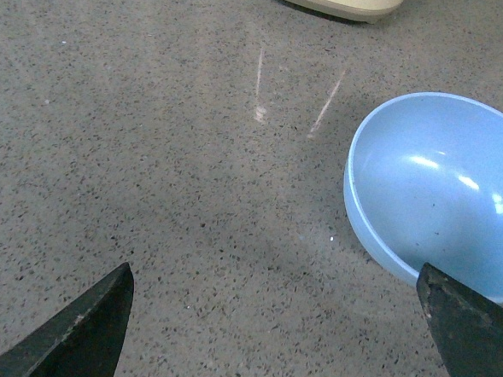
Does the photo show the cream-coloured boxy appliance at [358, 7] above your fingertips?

yes

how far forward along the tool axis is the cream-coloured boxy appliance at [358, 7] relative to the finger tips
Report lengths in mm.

276 millimeters

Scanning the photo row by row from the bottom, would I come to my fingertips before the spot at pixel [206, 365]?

no

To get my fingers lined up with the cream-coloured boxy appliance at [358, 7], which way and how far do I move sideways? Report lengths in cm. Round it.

10 centimeters to the right

